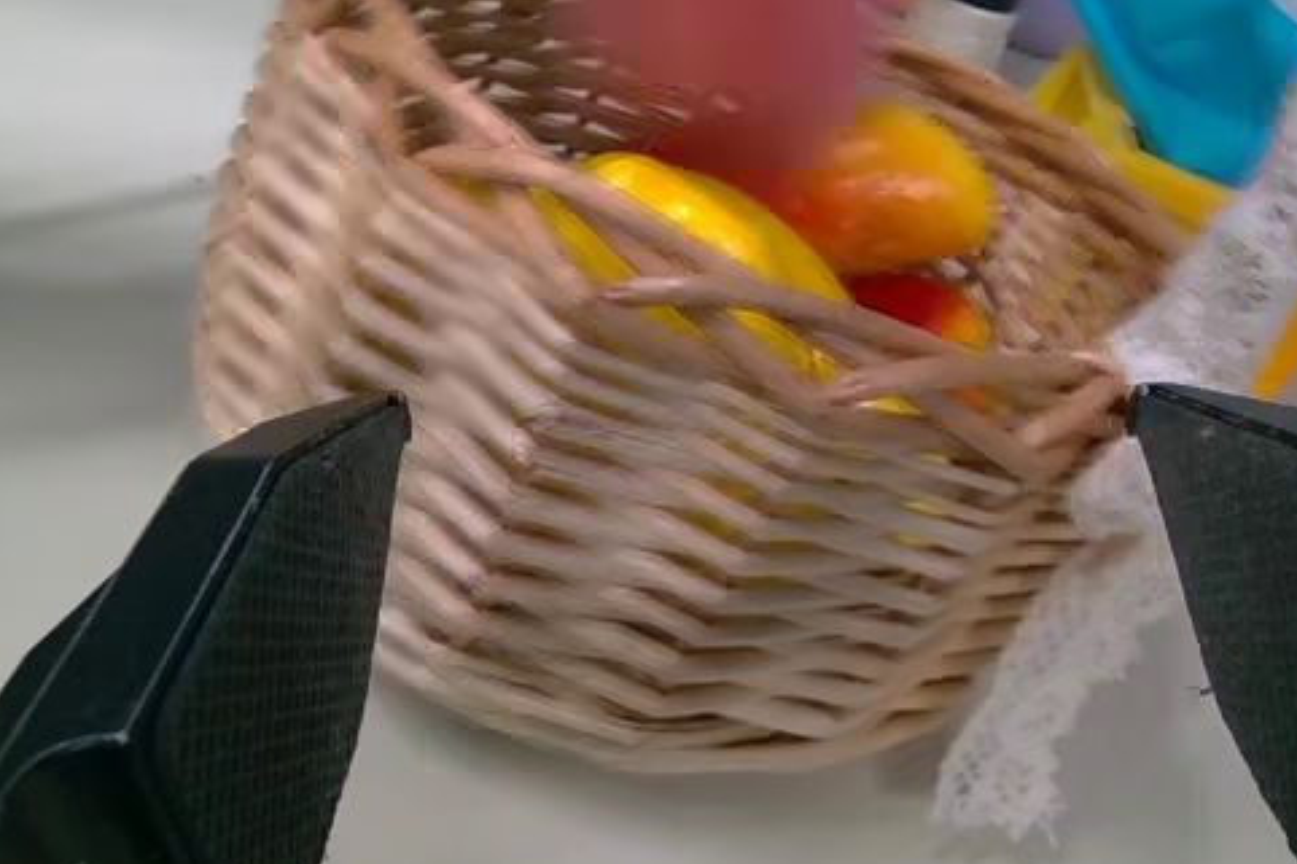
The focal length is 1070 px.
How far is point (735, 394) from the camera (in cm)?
14.9
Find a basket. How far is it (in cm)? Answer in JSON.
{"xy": [679, 553], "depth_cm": 16.4}
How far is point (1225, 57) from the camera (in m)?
0.380
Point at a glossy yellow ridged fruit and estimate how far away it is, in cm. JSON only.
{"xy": [703, 208], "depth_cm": 22.7}
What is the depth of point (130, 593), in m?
0.063
